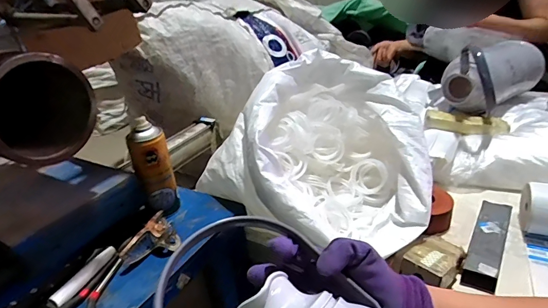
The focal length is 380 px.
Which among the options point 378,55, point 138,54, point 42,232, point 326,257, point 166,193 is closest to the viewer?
point 326,257

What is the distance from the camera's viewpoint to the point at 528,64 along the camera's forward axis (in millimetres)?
996

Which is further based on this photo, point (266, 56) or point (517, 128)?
point (266, 56)

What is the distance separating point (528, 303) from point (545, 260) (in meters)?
0.283

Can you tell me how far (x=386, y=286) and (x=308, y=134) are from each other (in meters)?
0.374

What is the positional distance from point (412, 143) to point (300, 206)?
0.788 feet

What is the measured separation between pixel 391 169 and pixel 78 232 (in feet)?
1.714

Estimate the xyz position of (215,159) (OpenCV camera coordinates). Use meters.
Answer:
(-0.112, 0.011, 0.719)

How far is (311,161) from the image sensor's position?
71.1cm

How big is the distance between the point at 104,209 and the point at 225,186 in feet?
0.726

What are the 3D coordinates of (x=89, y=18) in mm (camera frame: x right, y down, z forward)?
(-225, -166, 452)

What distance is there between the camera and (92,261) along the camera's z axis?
0.565m

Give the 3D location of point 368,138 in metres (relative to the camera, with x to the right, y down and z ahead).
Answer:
(0.185, -0.032, 0.745)

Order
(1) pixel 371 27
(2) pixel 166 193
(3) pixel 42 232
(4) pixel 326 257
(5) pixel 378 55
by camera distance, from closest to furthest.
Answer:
(4) pixel 326 257 < (3) pixel 42 232 < (2) pixel 166 193 < (5) pixel 378 55 < (1) pixel 371 27

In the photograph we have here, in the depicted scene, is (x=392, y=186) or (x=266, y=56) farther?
(x=266, y=56)

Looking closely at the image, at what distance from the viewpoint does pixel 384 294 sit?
36.1 centimetres

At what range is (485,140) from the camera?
80.3 cm

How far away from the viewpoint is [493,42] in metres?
1.257

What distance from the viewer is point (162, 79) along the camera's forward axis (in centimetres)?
85.4

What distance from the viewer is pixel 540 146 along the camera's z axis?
744 mm

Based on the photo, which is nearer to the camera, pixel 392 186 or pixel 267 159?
pixel 267 159

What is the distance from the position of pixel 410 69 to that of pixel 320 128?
55.83 inches

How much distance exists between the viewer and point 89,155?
2.461m
